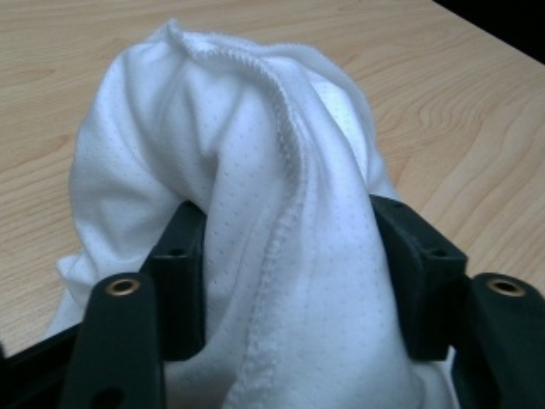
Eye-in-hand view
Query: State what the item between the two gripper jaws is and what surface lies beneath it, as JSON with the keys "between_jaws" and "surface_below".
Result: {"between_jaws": "white fabric", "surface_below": "wood-grain tabletop"}
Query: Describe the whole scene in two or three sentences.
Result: A black gripper holds a bunched-up piece of white fabric with small dimples and a stitched seam running down it. Beneath it is a light wood-grain surface, with a dark area in the top right corner.
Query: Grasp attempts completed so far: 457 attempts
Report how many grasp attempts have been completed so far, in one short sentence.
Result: So far, 457 grasp attempts have been completed.
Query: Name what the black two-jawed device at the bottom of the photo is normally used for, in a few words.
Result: Gripping and holding objects
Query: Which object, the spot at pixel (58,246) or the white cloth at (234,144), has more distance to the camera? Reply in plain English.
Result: The farther one is the spot at pixel (58,246).
